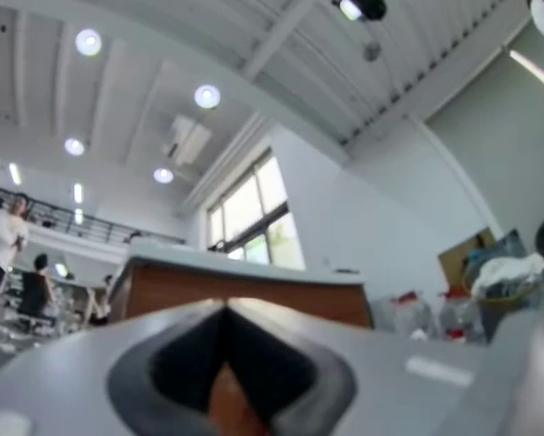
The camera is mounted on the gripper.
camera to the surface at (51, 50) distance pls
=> It's roughly 2.18 m from the lens.
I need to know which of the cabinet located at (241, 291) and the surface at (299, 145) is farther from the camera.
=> Probably the surface at (299, 145).
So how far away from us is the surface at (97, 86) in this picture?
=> About 3.45 m.
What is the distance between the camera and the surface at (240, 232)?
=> Maybe 4.92 m.
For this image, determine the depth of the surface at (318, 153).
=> Maybe 3.43 m.
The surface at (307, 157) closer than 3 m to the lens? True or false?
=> false
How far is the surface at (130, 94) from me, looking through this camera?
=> Depth: 3.86 m.
